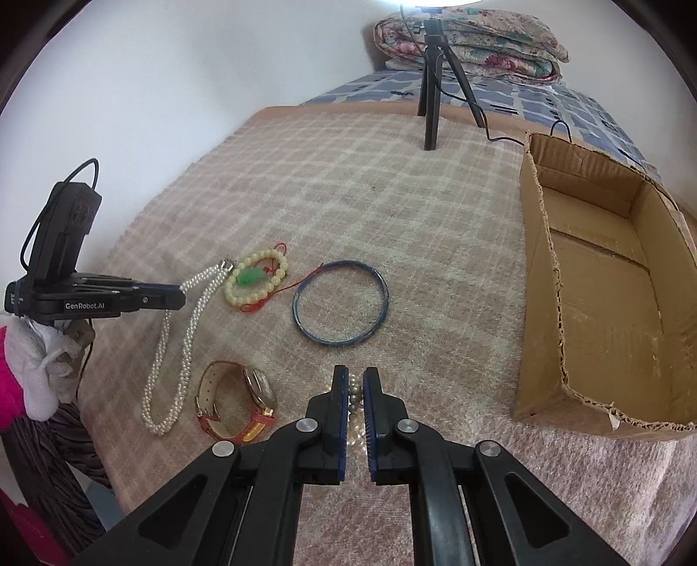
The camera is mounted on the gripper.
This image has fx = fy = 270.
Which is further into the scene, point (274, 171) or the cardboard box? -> point (274, 171)
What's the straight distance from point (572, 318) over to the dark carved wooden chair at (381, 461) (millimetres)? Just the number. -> no dark carved wooden chair in this image
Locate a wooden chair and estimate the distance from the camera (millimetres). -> not in view
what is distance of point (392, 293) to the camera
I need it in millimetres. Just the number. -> 188
